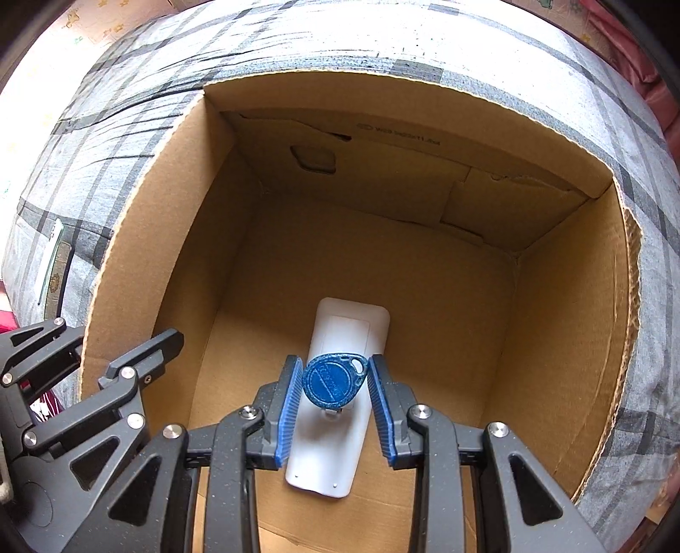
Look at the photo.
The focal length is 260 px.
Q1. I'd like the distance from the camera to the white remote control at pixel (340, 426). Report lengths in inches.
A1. 5.7

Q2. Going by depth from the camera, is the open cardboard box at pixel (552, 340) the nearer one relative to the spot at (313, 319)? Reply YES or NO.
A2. YES

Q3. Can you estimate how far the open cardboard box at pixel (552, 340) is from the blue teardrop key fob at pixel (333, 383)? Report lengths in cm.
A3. 11.5

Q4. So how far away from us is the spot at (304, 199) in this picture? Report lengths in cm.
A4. 19.0

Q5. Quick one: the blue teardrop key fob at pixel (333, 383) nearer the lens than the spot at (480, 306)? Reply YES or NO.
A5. YES

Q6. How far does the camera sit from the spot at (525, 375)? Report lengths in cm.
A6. 11.5

